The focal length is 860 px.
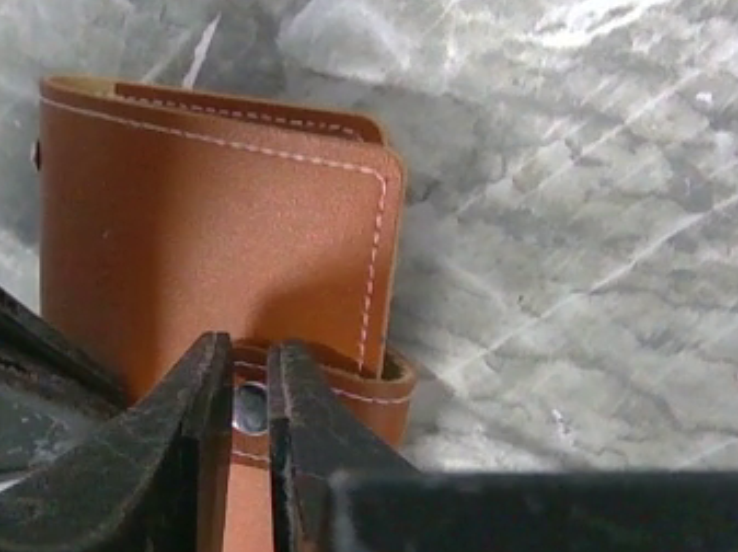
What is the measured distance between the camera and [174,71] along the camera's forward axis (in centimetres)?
16.7

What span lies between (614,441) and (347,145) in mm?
71

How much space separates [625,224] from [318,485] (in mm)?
85

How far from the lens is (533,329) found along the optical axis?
0.157m

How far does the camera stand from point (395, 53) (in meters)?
0.152

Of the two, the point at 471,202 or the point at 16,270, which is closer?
the point at 471,202

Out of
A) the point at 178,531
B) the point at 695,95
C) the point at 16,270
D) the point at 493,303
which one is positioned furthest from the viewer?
the point at 16,270

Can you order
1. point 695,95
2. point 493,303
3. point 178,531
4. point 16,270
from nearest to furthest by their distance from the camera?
point 178,531
point 695,95
point 493,303
point 16,270

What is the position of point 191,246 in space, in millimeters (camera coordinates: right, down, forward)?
(-32, -5, 153)

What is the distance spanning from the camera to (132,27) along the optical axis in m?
0.168

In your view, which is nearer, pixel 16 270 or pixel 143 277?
pixel 143 277

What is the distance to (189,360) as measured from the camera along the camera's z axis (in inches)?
5.08

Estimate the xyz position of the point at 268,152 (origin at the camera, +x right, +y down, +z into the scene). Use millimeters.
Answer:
(-17, -21, 142)

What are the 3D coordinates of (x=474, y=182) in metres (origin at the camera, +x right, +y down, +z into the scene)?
(0.018, -0.016, 0.154)

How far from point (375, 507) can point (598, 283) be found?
0.123 metres

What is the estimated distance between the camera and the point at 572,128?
14.5 cm

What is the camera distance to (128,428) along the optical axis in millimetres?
99

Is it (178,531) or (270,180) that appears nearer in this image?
(178,531)

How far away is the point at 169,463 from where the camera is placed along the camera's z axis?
0.090 meters

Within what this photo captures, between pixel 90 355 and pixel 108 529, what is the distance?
4.44 inches

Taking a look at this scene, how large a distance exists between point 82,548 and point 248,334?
10.4 cm

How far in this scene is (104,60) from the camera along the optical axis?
0.172 meters

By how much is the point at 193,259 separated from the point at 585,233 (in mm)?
68
